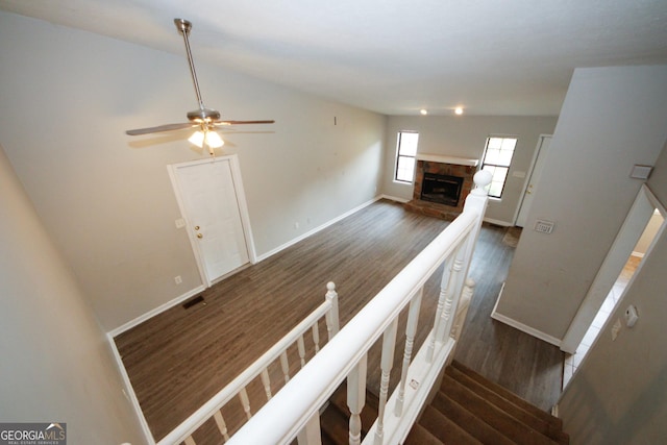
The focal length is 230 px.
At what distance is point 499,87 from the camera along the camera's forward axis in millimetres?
2625

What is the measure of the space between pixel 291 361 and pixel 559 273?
313 cm

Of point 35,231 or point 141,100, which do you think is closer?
point 35,231

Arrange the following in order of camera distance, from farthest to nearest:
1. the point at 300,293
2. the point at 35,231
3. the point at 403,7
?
the point at 300,293 → the point at 35,231 → the point at 403,7

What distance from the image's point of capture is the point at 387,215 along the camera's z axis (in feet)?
20.8

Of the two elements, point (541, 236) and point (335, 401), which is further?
point (541, 236)

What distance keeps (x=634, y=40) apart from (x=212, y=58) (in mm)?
3493

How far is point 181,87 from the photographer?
2783 mm

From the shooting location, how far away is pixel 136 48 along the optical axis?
7.93 feet

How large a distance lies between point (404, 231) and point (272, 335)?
3727 mm

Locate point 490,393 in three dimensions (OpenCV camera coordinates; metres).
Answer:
(1.34, 1.46, 2.00)

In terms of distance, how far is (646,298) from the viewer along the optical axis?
140 cm

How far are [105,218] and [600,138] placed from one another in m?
4.96

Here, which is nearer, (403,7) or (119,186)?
(403,7)

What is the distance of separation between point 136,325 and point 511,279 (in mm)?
4826

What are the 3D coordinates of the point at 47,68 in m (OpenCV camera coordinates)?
(-2.50, -1.35, 2.05)

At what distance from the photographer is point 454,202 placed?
20.4 feet

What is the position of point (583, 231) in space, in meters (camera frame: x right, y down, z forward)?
(2.51, 0.09, 2.36)

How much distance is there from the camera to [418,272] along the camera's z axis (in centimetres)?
72

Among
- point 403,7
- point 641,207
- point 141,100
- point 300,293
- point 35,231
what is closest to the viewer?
point 403,7

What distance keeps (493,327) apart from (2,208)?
438cm

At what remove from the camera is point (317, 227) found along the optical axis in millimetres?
5438

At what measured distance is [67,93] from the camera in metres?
2.17
